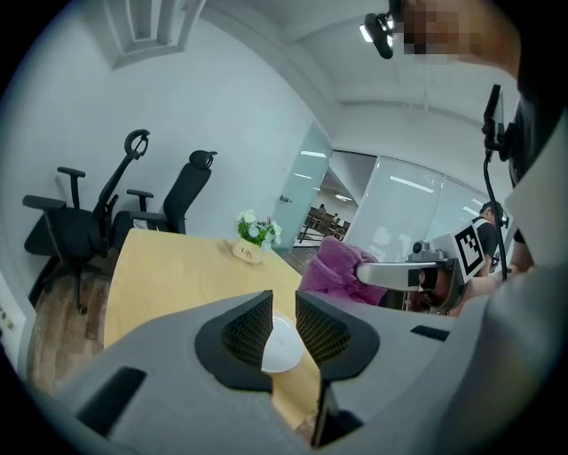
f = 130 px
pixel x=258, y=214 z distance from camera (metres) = 1.90
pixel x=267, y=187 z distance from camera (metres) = 1.82
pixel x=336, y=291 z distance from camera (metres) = 0.15
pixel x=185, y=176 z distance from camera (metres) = 0.98
